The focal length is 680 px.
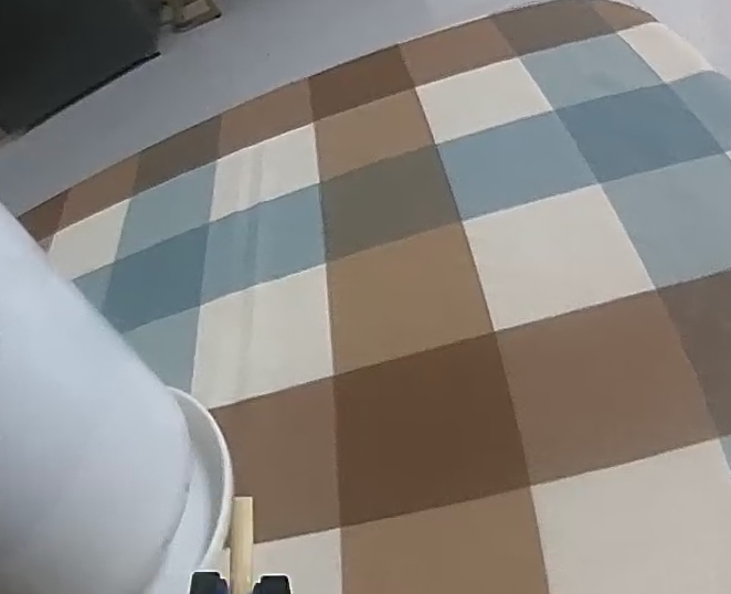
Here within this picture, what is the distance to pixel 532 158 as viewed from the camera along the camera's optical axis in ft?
1.000

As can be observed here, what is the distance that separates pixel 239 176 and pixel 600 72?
0.208 meters

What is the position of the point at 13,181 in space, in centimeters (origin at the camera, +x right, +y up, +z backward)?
(-83.4, 31.1, -148.6)

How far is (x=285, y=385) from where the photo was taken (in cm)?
26.0

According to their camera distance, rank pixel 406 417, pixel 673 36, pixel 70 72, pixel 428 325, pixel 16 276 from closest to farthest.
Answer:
pixel 16 276
pixel 406 417
pixel 428 325
pixel 673 36
pixel 70 72

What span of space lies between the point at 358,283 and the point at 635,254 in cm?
11.4

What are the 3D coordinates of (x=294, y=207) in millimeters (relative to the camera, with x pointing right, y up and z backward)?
(-35, 46, -340)

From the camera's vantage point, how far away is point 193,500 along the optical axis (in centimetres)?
20.6

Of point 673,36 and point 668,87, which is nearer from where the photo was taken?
point 668,87

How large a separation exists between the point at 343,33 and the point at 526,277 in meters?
1.210

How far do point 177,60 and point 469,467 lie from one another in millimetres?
1602

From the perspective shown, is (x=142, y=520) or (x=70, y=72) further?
(x=70, y=72)

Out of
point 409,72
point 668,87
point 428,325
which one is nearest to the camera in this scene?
point 428,325

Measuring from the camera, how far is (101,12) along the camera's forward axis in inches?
60.99

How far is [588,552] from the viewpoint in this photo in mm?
179

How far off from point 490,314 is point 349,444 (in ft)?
0.234

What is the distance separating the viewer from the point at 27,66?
1575 mm

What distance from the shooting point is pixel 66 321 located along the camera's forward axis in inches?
6.64

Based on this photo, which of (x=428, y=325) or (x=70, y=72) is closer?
(x=428, y=325)

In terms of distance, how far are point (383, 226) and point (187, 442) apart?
0.449ft

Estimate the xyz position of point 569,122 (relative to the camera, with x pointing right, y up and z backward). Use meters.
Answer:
(0.100, 0.087, -0.314)

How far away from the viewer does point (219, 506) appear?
211mm

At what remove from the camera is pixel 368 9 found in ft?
4.567
